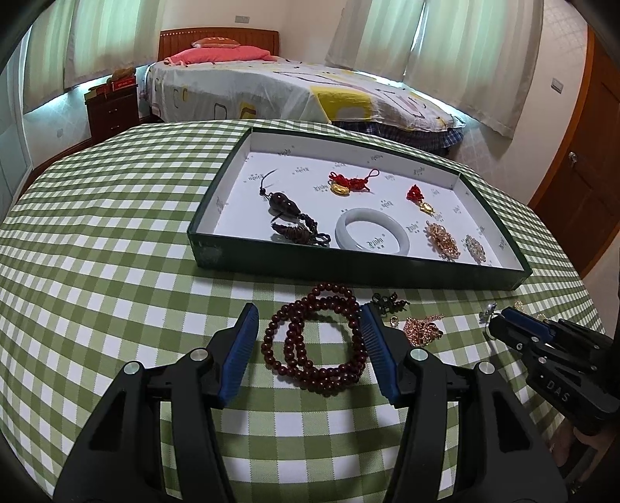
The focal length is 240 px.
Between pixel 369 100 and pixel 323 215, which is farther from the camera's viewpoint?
pixel 369 100

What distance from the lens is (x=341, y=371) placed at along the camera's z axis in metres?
0.122

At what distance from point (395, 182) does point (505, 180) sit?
1608 mm

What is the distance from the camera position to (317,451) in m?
0.092

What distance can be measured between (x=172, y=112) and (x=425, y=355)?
1480mm

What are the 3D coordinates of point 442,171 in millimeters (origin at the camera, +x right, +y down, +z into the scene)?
(207, -123, 319)

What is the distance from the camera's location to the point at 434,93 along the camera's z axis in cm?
123.8

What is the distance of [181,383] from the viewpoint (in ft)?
0.191

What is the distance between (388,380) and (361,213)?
0.583 feet

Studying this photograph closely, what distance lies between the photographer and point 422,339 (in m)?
0.143

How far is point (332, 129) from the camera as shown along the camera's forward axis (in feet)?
1.515

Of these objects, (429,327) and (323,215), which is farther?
(323,215)

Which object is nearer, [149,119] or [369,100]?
[369,100]

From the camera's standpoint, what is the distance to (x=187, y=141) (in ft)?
1.007

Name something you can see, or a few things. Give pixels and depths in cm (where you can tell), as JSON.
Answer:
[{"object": "coiled dark red bead bracelet", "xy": [329, 377]}, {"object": "small dark trinket", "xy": [387, 304], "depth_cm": 16.4}, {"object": "tray", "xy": [348, 267], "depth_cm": 15.7}, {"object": "pale bangle", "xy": [372, 232]}]

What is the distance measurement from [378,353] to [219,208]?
6.77 inches

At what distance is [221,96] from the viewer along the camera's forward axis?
0.643 m

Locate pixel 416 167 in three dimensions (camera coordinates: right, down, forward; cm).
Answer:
(15.8, -12.4, 31.7)
